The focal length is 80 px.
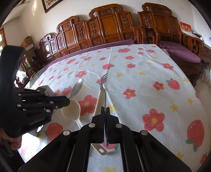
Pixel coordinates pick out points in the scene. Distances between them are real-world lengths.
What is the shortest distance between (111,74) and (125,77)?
5.6 cm

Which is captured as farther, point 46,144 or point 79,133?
point 46,144

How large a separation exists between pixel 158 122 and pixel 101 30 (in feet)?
4.131

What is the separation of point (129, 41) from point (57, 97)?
1.039 metres

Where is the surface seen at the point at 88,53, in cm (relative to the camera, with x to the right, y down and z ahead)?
(-12.3, -27.1, 56.4)

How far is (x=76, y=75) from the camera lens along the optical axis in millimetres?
361

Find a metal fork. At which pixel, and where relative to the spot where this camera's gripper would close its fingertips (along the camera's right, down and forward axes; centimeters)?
(105, 97), offset (0.0, -1.5, 9.0)

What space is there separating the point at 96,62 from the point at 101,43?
0.884 metres

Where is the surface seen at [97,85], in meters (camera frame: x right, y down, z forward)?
(-0.025, -0.012, 0.271)

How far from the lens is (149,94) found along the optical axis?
0.194m

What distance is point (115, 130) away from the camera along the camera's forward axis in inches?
3.01

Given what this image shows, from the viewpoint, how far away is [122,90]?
229mm

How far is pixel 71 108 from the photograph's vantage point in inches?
8.13

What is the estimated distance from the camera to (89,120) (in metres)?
0.186

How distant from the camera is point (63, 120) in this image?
0.666ft

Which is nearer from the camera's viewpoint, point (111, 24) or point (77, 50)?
point (111, 24)

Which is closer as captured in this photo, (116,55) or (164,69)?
(164,69)

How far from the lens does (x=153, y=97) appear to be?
18.3 centimetres
